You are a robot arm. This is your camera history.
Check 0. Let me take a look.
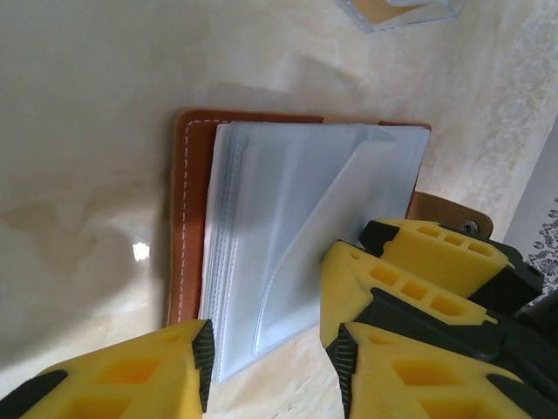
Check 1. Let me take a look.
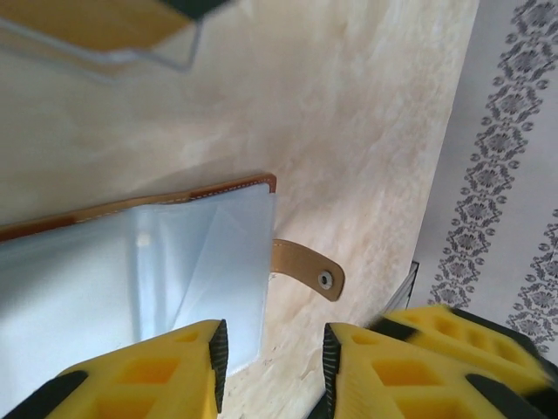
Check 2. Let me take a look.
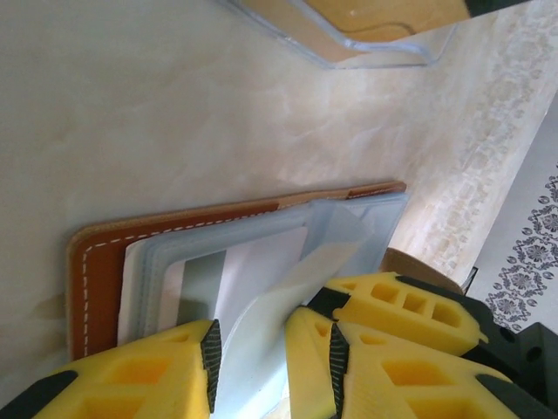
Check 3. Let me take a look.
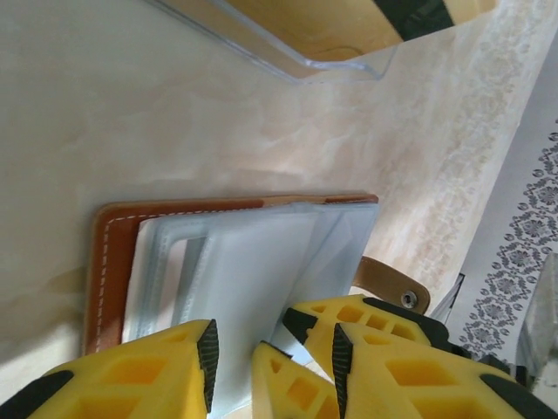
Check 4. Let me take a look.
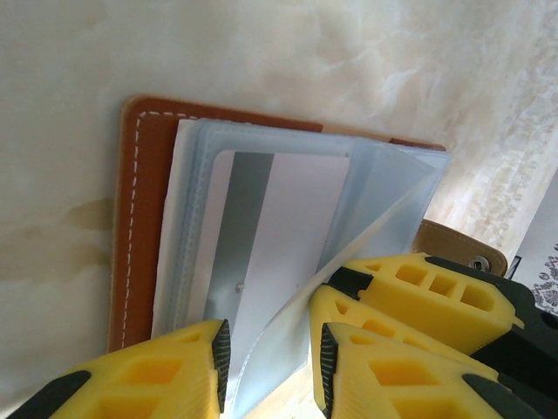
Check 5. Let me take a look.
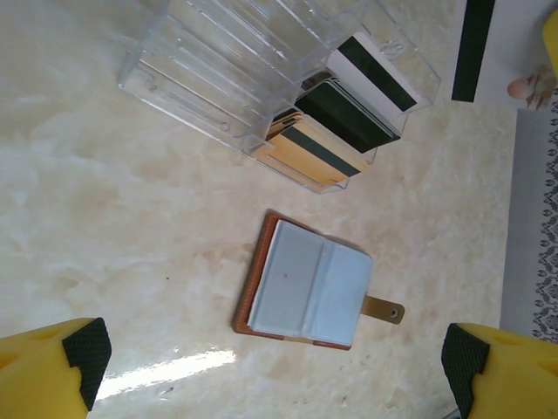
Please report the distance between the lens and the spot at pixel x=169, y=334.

24.9 centimeters

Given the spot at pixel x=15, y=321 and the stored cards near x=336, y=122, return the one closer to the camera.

The spot at pixel x=15, y=321

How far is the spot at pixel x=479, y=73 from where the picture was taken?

19.3 centimeters

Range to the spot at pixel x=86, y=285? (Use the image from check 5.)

21.4 centimeters

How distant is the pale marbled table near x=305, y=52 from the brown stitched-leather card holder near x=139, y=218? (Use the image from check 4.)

6.2 centimeters

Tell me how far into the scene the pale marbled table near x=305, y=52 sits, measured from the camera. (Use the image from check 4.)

9.4 centimeters

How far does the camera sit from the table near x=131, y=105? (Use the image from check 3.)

8.2 centimeters

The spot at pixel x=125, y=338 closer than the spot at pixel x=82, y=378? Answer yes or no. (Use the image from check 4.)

No

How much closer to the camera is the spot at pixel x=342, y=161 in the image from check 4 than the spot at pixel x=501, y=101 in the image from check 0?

16.9 centimeters

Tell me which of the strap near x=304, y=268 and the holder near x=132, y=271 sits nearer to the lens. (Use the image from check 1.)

The holder

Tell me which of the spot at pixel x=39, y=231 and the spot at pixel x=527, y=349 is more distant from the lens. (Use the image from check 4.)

The spot at pixel x=527, y=349

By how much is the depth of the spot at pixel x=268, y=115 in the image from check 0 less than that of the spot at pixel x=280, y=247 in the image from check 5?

18.5 centimeters

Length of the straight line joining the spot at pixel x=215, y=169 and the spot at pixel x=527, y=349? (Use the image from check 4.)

11.2 centimeters

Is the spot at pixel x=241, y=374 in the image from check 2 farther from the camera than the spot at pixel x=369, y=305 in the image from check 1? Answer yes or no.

No

